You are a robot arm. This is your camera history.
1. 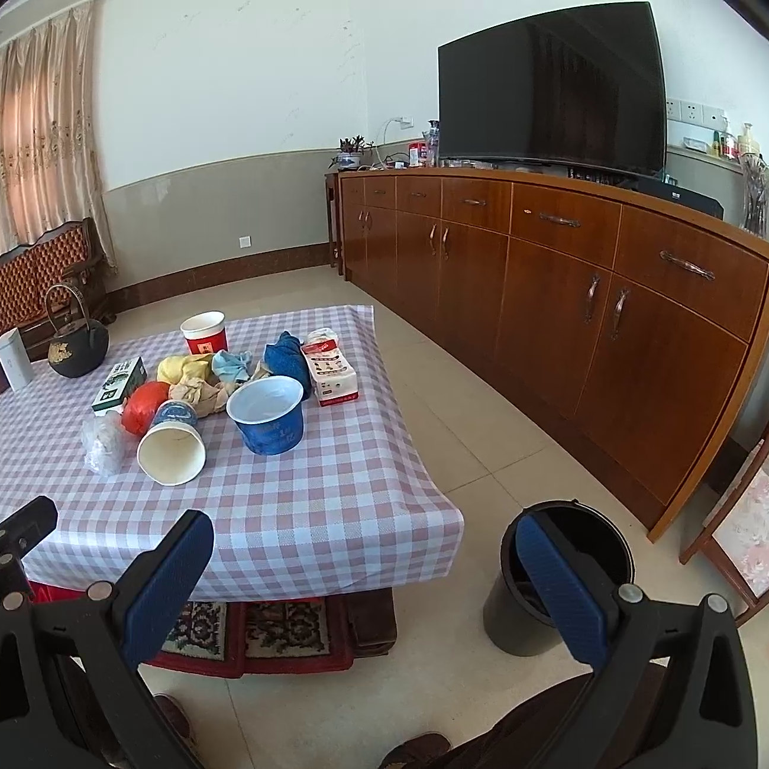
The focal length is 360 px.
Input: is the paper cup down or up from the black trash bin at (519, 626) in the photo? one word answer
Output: up
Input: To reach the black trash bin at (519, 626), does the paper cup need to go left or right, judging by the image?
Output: right
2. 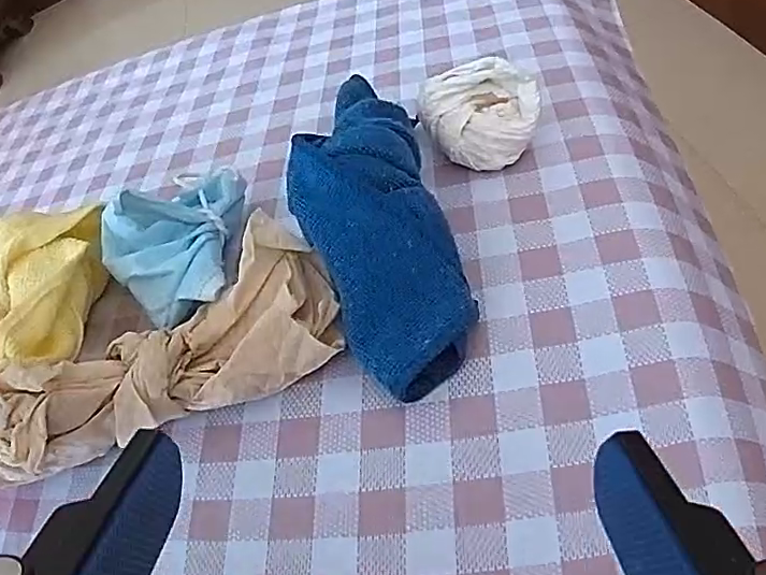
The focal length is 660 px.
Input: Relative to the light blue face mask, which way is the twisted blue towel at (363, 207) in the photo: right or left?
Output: right
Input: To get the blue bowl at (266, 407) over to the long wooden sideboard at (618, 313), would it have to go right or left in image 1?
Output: right
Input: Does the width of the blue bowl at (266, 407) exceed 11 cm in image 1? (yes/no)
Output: no
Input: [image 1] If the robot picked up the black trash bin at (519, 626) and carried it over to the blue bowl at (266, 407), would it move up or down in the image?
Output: up
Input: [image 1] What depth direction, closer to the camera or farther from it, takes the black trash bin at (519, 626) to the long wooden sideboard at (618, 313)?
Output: farther
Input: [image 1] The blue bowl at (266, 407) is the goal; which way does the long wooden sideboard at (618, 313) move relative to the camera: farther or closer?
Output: closer
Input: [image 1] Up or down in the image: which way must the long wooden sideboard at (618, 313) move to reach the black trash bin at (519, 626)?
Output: down
